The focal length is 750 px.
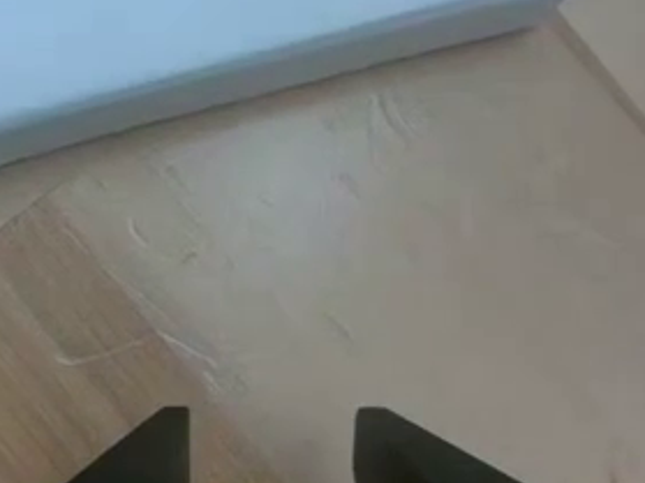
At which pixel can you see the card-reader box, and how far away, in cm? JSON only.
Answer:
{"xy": [153, 1], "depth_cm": 11.1}

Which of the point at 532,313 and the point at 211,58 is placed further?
the point at 532,313

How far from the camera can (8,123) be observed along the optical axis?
4.02 inches

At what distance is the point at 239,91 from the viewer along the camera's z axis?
122 millimetres

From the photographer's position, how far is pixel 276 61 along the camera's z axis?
117 mm

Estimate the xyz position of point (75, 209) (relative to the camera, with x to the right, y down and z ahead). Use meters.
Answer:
(-0.039, -0.005, 0.116)

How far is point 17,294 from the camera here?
0.364ft

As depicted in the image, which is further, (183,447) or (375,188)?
(375,188)

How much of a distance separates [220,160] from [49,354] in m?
0.042

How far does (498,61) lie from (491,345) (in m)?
0.050

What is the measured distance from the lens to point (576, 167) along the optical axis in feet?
0.461

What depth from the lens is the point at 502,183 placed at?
136 mm

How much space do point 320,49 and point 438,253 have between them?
0.039 metres

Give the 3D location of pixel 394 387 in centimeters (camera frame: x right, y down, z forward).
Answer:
(1.1, 2.4, 12.4)

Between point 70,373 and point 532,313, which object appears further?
point 532,313

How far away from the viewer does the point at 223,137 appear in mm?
125

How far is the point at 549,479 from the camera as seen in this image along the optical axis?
0.419 ft

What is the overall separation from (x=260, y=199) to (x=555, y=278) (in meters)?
0.052
